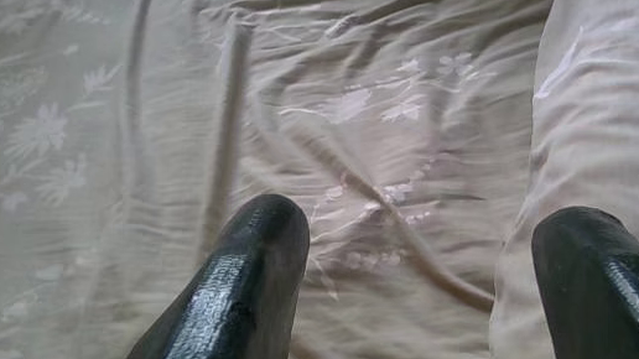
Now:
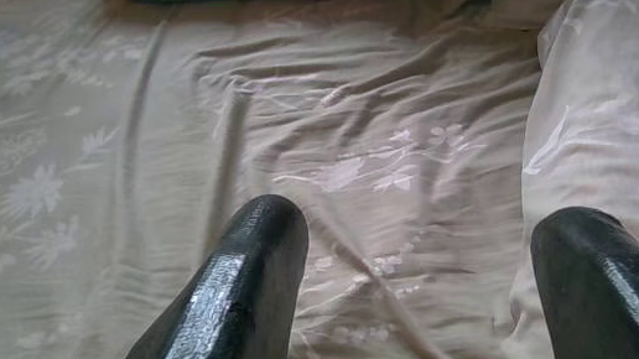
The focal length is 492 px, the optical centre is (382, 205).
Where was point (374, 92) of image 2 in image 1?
[380, 21]
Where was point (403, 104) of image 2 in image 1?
[410, 33]
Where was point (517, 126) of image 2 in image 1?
[528, 54]
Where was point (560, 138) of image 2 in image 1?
[572, 59]
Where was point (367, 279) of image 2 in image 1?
[378, 206]
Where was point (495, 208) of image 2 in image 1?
[506, 136]
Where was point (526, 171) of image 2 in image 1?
[537, 96]
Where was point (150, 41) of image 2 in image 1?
out of view
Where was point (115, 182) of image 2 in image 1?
[120, 119]
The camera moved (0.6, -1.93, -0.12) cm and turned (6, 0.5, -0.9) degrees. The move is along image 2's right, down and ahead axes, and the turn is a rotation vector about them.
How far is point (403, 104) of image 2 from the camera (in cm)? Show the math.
Same point in image 1: (410, 33)
Lens distortion: small
Without the rotation = (410, 33) rotated by (-6, -0.5, 0.9) degrees = (407, 89)
Shift in y = 89 - 104 = -15 px
Pixels from centre = 89 - 205 = -116 px
Depth = (focal length * move down - pixels from centre * move ahead) / shift = (492 * (-1.93) - (-116) * (-0.12)) / (-15) = (-949.56 - 13.92) / (-15) = -963.48 / (-15) = 64.2 cm
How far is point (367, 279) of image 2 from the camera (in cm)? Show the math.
Same point in image 1: (378, 206)
Lens distortion: small
Without the rotation = (378, 206) rotated by (-6, -0.5, 0.9) degrees = (373, 258)
Shift in y = 258 - 279 = -21 px
Pixels from centre = 258 - 205 = 53 px
Depth = (focal length * move down - pixels from centre * move ahead) / shift = (492 * (-1.93) - 53 * (-0.12)) / (-21) = (-949.56 - (-6.36)) / (-21) = -943.2 / (-21) = 44.9 cm
